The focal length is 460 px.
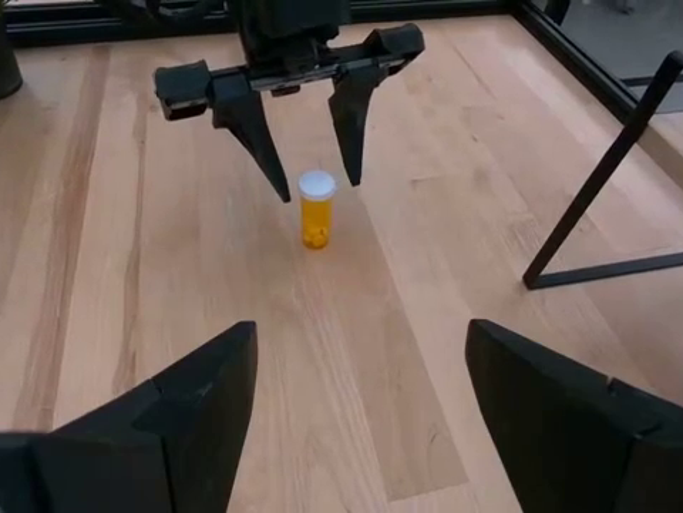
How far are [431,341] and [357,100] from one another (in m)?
0.172

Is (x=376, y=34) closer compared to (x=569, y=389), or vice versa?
(x=569, y=389)

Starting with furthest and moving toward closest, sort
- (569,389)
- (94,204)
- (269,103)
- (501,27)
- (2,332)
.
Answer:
(501,27) → (269,103) → (94,204) → (2,332) → (569,389)

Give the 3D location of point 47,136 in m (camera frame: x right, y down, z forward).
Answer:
(-0.286, -0.117, 0.431)

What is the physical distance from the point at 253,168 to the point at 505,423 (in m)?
0.365

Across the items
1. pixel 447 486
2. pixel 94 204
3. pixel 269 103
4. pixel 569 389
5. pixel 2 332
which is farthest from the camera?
pixel 269 103

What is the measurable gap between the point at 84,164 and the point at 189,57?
0.207 metres

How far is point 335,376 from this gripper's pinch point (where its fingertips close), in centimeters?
19.7

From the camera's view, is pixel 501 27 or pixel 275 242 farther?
pixel 501 27

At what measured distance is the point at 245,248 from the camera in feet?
1.179

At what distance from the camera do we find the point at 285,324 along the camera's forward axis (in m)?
0.319

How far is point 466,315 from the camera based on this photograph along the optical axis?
0.335m

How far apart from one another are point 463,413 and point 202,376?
24.9 centimetres

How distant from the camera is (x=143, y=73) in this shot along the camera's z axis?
0.510 m

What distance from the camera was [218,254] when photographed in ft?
1.160

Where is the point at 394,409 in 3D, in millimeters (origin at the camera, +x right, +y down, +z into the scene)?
(33, 95, 287)

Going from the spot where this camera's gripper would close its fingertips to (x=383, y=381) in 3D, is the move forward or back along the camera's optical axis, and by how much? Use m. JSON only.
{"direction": "forward", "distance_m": 0.189}

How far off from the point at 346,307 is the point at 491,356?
0.240 metres

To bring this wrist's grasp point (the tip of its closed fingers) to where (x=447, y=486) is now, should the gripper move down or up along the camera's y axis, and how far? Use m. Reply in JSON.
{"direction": "down", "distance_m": 0.110}

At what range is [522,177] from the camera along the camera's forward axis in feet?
1.425

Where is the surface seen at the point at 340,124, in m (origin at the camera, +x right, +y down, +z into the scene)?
(-0.001, -0.093, 0.325)

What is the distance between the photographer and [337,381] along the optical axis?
0.296 m

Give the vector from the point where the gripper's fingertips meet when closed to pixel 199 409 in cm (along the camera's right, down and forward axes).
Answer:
(-2.6, 0.4, -4.2)

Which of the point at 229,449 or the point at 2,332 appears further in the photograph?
the point at 2,332

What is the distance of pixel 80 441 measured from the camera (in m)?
0.040

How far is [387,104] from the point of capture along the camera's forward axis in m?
0.498
